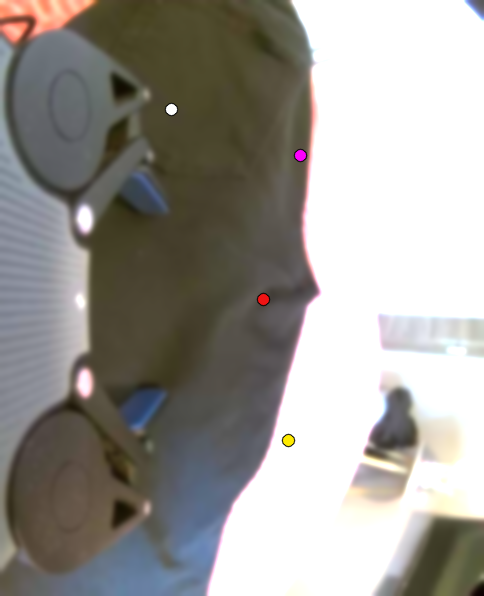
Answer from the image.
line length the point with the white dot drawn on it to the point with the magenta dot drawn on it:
12.4 centimeters
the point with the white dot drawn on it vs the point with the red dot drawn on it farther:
The point with the red dot drawn on it
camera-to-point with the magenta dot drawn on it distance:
21.4 centimeters
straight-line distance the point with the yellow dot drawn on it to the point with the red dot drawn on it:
17.4 centimeters
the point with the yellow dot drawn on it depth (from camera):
27.9 centimeters
